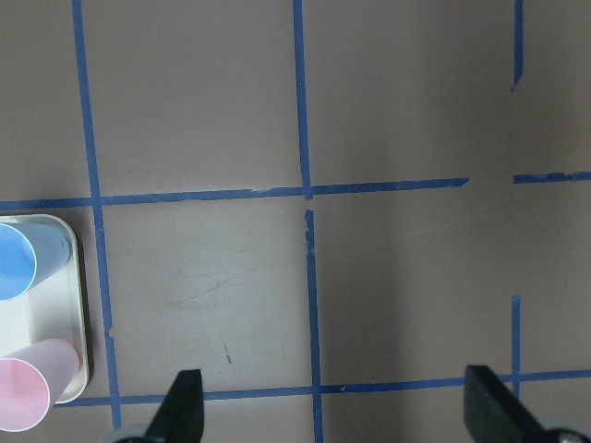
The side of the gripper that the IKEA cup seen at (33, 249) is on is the left.
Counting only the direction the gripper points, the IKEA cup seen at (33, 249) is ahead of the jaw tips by 25 centimeters.
